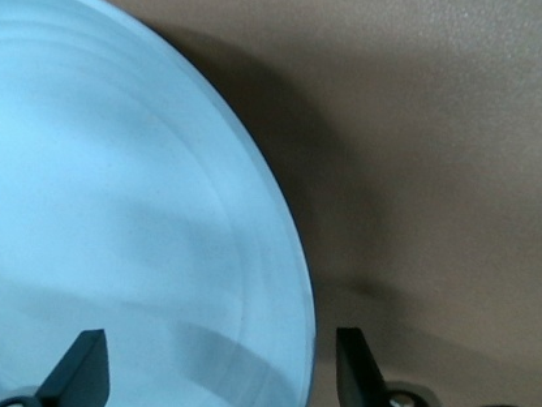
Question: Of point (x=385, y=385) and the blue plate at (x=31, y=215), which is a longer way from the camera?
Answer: the blue plate at (x=31, y=215)

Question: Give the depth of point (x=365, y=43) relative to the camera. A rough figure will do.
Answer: 14 centimeters

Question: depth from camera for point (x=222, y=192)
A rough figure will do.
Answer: 16 centimeters

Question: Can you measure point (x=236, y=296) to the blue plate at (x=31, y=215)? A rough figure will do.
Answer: 8 centimeters

